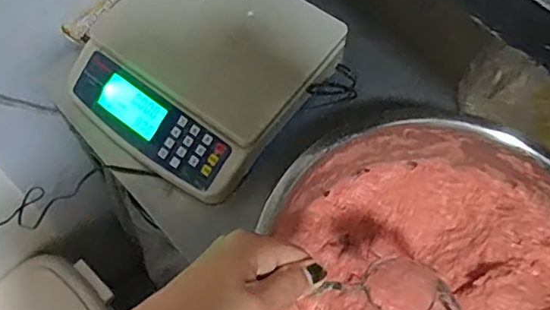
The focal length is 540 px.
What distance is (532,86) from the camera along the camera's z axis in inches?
20.59

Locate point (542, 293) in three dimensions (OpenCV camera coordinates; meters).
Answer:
(0.216, 0.112, 0.451)

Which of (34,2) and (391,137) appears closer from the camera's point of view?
(391,137)

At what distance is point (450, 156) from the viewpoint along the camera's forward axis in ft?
1.598

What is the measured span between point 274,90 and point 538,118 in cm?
25.3

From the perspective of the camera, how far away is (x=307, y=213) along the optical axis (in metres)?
0.488

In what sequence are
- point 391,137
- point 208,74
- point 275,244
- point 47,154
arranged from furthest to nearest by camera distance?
point 47,154 > point 208,74 > point 391,137 > point 275,244

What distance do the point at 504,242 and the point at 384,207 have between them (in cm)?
10.3

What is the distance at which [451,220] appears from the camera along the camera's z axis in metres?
0.502

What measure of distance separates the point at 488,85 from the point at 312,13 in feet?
0.610

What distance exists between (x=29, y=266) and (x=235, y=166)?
1.770 feet

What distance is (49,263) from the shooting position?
2.900 feet

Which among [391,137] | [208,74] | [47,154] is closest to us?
[391,137]

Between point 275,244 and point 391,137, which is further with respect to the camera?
point 391,137

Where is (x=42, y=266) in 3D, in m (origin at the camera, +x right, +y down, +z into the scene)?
(-0.388, 0.185, 0.881)

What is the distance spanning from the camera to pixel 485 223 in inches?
18.98

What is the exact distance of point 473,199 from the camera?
0.496m

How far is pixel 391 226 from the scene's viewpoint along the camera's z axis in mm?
494

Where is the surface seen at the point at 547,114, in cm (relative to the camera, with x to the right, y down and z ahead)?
(25.5, -3.8, 52.6)

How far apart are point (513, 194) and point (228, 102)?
0.269 m

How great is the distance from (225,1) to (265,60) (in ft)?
0.267

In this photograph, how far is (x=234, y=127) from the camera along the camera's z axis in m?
0.518

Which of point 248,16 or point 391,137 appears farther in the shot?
point 248,16
